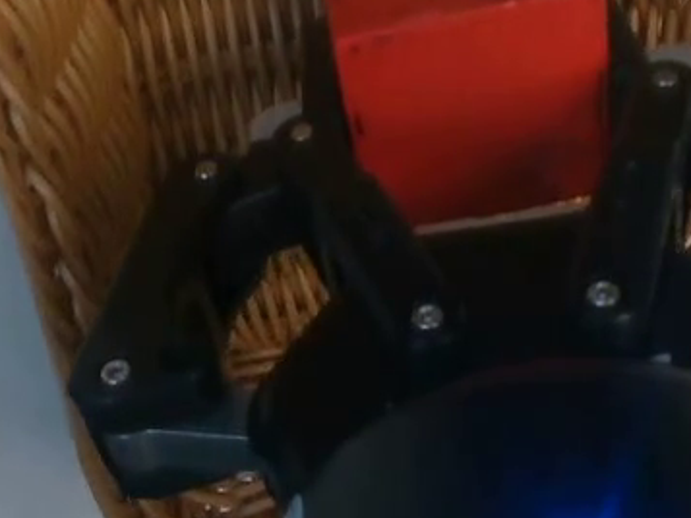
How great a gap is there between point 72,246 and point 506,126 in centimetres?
10.7

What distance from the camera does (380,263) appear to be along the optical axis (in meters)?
0.146

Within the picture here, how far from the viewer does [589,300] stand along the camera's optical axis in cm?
13.5

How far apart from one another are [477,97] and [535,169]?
0.018m

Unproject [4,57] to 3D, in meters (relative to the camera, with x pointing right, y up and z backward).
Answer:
(-0.068, 0.040, -0.233)

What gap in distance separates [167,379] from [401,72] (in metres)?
0.069

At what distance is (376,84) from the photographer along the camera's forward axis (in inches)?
7.52

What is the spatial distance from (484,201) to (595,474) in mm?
99

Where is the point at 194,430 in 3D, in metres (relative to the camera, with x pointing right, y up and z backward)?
(-0.019, -0.022, -0.151)

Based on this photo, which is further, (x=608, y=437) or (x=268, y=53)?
(x=268, y=53)

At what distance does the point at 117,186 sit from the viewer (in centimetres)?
28.0

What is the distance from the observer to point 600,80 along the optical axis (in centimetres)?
19.3

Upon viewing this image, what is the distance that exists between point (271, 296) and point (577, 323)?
198 millimetres

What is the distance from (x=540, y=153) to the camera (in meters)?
0.201

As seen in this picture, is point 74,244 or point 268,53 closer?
point 74,244

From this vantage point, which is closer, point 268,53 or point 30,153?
point 30,153

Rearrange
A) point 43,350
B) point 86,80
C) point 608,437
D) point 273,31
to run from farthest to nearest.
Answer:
point 43,350
point 273,31
point 86,80
point 608,437

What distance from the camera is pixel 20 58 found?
0.786ft

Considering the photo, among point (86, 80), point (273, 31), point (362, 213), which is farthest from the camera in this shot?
point (273, 31)

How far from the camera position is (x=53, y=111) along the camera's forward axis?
0.251 meters

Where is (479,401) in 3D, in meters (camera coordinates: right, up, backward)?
(0.014, -0.015, -0.121)

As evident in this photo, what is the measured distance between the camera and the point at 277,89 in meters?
0.300
